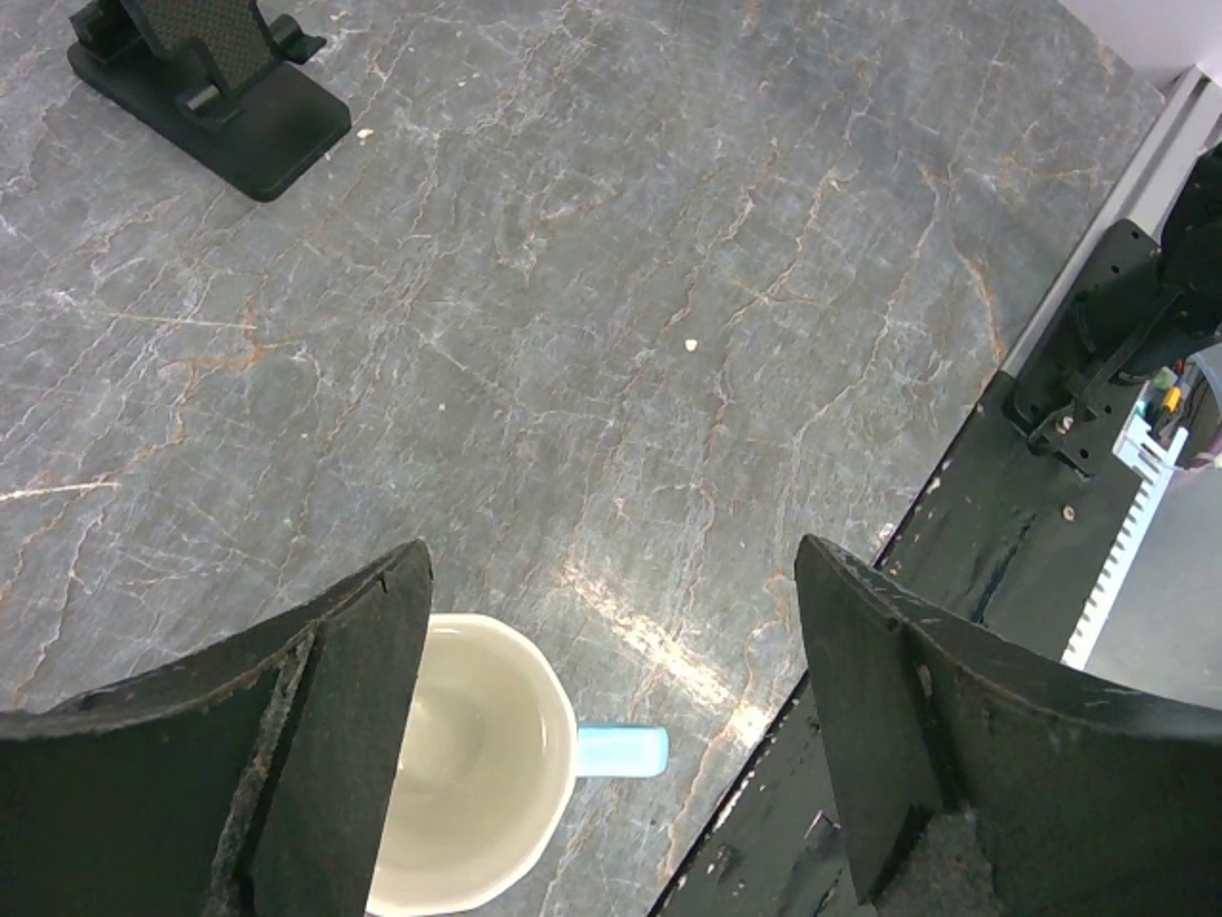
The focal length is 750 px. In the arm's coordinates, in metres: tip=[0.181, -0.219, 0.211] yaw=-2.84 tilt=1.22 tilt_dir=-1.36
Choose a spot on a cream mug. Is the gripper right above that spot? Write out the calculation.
Cream mug: at (493, 753)
Where the gripper would land: (512, 645)
Offset right in the picture ~ -0.011 m
Offset up in the picture ~ -0.043 m
Picture right, in the arm's axes = (cos(yaw), sin(yaw)) = (cos(-2.84), sin(-2.84)) = (-0.955, -0.297)
Picture up, in the arm's axes = (-sin(yaw), cos(yaw)) = (0.297, -0.955)
Move = offset right * picture right + offset up * picture up = -0.011 * (-0.955, -0.297) + (-0.043) * (0.297, -0.955) = (-0.002, 0.044) m
Goal = tip + move = (0.181, -0.219) + (-0.002, 0.044) = (0.179, -0.175) m
Length of the move = sqrt((-0.002)**2 + 0.044**2) = 0.044 m
Lined up (within 0.02 m)? 0.044 >= 0.02, so no
